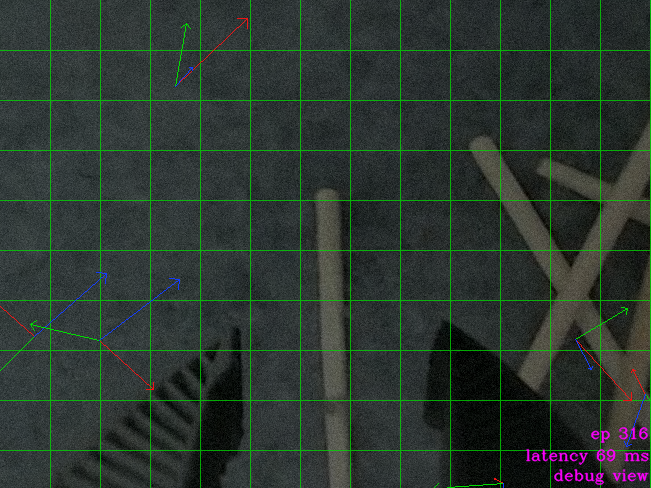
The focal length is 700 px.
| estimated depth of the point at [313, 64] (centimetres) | 17 |
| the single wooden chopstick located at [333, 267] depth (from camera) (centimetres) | 17 |
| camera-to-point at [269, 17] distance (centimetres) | 17 |
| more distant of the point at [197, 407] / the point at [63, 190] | point at [63, 190] |
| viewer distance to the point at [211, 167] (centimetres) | 17 |
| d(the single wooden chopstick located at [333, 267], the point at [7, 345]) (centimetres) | 9 |
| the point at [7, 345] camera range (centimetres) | 18 |
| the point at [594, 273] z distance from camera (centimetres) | 17 |
